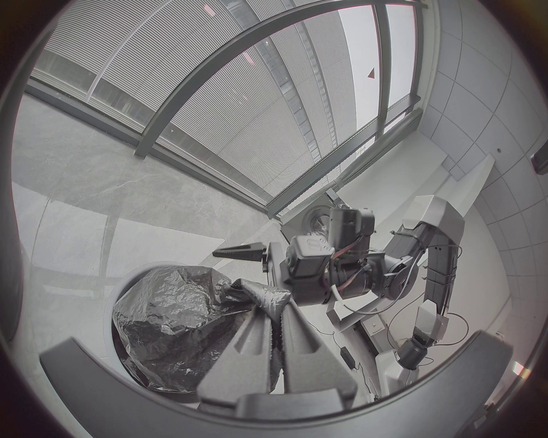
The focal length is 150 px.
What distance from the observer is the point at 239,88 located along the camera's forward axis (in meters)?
0.68

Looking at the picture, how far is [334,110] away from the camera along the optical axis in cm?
112.2

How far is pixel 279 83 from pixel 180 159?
2.691 ft

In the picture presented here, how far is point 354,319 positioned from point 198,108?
6.953ft

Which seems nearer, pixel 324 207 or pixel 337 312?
pixel 337 312

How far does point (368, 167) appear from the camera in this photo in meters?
1.83

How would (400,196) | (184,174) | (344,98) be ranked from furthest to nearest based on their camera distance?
1. (400,196)
2. (344,98)
3. (184,174)

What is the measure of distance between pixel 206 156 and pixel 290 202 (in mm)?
1131

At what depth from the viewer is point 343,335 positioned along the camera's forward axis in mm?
1188

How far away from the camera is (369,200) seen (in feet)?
6.04

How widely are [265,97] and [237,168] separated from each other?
596 mm

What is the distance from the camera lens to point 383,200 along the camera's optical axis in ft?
5.77

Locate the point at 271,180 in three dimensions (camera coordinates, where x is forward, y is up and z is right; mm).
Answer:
(1559, 411, -29)

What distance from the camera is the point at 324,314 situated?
47.56 inches

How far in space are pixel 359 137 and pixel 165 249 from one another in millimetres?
2140

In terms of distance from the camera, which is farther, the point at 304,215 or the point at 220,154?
the point at 304,215

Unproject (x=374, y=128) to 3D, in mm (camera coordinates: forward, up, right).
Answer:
(1480, 1161, 1290)

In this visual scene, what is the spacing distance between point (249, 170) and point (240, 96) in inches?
25.14

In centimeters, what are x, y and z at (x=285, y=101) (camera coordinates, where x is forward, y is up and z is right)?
(87.6, 83.8, 8.2)

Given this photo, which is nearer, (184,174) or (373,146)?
(184,174)

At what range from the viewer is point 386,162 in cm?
176.0

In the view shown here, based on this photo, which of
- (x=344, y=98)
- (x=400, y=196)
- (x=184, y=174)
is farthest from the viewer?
(x=400, y=196)

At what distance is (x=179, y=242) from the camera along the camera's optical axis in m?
0.53
